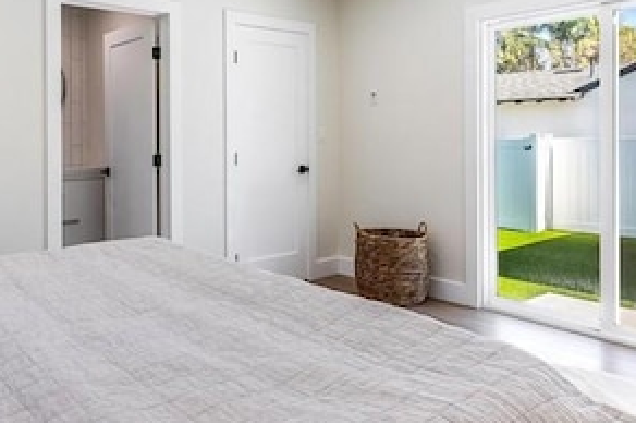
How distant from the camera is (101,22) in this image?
473cm

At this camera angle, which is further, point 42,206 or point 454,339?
point 42,206

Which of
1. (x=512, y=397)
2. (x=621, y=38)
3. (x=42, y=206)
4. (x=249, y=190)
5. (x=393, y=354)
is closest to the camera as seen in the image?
(x=512, y=397)

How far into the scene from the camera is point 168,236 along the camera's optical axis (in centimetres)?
392

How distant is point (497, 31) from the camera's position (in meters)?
4.24

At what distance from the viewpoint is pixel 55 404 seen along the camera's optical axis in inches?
39.0

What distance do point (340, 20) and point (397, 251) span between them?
211 centimetres

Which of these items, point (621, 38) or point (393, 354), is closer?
point (393, 354)

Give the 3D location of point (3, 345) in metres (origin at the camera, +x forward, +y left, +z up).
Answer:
(1.25, 0.74, -0.32)

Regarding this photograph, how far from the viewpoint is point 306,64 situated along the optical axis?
15.8 ft

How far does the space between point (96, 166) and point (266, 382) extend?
4338 millimetres

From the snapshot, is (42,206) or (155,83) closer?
(42,206)

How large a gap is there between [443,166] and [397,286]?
3.11 feet

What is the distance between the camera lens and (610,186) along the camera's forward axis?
12.6ft

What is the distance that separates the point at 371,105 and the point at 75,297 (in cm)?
362

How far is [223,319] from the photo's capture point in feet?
4.85

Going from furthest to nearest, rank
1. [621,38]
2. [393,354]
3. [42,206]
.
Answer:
1. [621,38]
2. [42,206]
3. [393,354]

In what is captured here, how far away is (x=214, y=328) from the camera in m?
1.41

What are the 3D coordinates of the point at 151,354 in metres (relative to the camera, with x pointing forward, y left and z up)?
(1.25, 0.38, -0.32)

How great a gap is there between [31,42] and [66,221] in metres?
1.77

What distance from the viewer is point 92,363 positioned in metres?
1.18

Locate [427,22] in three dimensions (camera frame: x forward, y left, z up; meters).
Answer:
(4.44, -0.77, 1.43)

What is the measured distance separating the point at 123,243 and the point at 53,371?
4.17 ft
